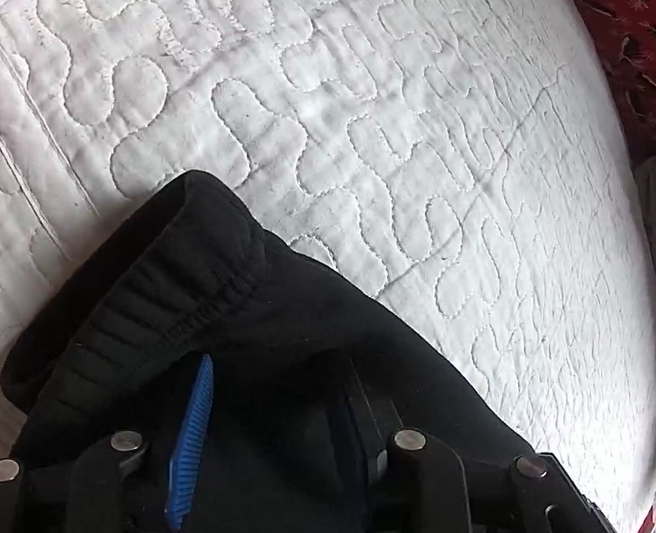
In this image, the depth of the surface at (548, 172) is roughly 244 millimeters.
Between the surface at (548, 172) and the surface at (19, 529), the distance is 300 millimeters.
The range from the camera to the surface at (150, 279) is 95 millimeters.
Of the surface at (199, 373) and the surface at (19, 529), the one farther from the camera is the surface at (199, 373).
The depth of the surface at (187, 201) is 98 millimeters.
